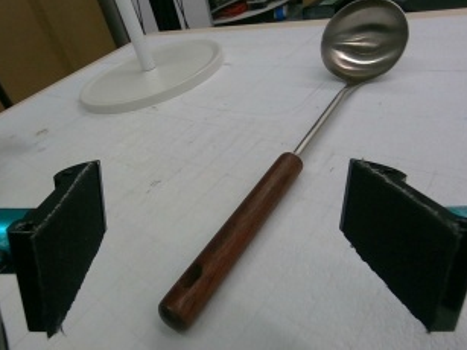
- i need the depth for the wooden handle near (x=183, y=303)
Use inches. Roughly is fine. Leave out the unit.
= 6
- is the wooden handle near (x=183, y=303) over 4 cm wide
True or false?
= False.
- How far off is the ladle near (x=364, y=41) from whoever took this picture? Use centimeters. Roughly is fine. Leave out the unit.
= 28
